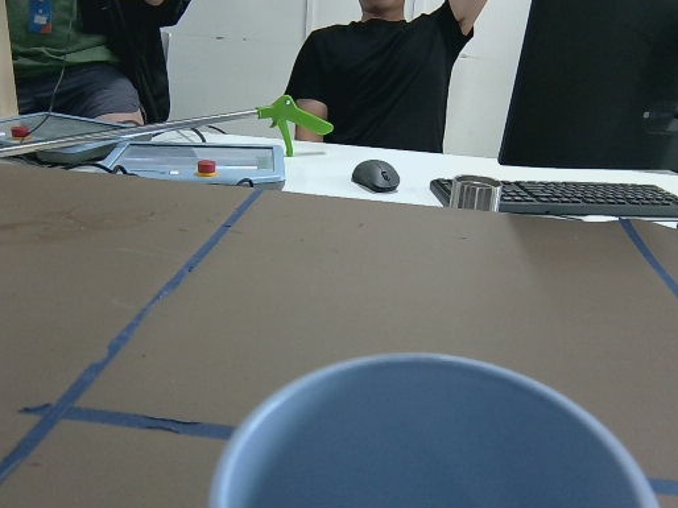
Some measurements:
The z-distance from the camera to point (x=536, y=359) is thirty-nine centimetres.
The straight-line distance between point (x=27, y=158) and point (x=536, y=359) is ninety-seven centimetres.
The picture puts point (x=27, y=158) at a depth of one hundred six centimetres.
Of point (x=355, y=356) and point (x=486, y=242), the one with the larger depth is point (x=486, y=242).
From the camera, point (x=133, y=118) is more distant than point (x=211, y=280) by one hundred nine centimetres.
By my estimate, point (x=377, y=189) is one hundred five centimetres from the camera.
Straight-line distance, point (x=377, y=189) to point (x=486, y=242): forty-eight centimetres.
